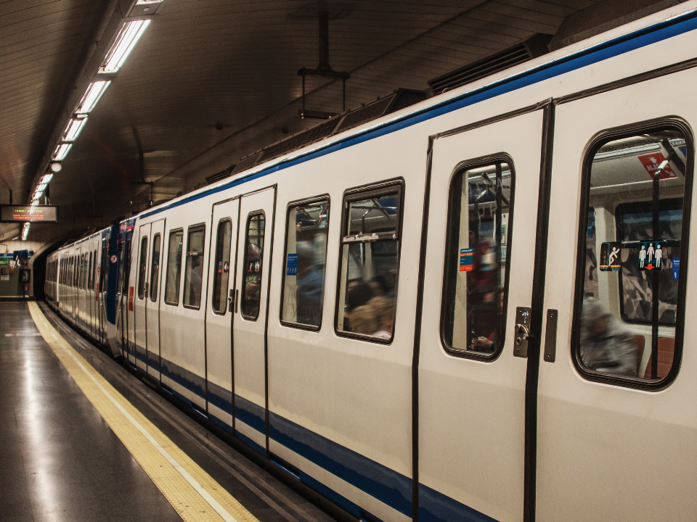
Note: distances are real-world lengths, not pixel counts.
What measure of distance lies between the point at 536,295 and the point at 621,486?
780 millimetres

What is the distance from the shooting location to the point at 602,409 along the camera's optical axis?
7.74ft

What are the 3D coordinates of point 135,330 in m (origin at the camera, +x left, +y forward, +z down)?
(3.44, 10.42, 1.12)

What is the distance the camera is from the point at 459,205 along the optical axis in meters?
3.22

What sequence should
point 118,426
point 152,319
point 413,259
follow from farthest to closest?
point 152,319 > point 118,426 > point 413,259

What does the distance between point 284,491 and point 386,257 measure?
2.24 meters

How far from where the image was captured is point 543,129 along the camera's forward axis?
2.72m

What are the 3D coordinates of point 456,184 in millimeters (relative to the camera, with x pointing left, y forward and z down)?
(-537, 3236, -382)

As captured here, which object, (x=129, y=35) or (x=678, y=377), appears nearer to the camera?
(x=678, y=377)

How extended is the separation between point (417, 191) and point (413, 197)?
47 mm

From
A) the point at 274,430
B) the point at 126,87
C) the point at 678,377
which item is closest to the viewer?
the point at 678,377

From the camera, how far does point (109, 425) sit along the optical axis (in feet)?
22.9

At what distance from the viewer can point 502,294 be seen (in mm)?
2888

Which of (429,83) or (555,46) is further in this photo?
(429,83)

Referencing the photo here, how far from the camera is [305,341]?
4.59m

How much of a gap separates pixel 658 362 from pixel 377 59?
900cm

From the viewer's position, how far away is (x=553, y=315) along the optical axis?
259 cm

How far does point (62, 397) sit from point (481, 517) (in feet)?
23.7

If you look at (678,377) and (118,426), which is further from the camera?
(118,426)

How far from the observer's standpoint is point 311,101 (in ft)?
42.3

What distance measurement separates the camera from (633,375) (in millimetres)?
2350

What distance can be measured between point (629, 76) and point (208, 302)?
5.15 meters

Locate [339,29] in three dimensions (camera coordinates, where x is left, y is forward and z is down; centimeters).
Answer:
(13, 926, -332)
